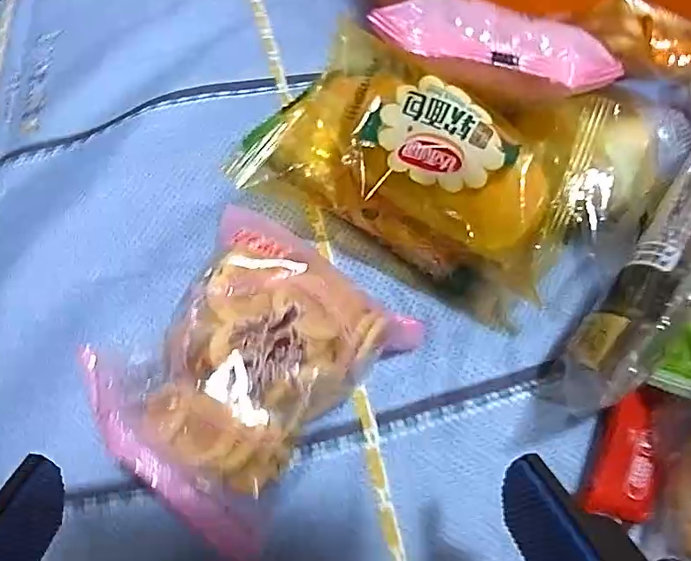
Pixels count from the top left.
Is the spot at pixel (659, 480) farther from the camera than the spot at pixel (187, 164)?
nope
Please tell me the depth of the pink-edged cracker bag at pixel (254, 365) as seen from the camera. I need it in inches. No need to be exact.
roughly 6 inches
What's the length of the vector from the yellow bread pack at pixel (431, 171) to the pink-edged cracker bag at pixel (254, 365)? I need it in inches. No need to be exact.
roughly 3 inches
